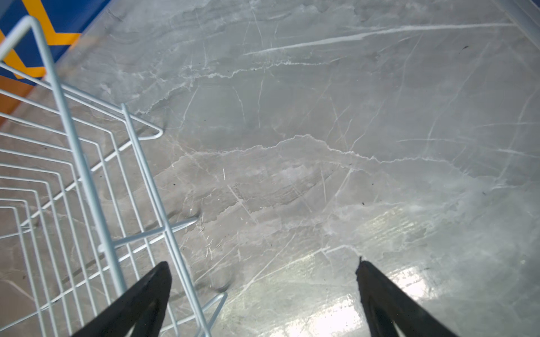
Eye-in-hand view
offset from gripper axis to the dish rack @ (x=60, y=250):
Left 29.7 cm; down 14.7 cm
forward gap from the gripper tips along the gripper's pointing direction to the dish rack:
13.6 cm
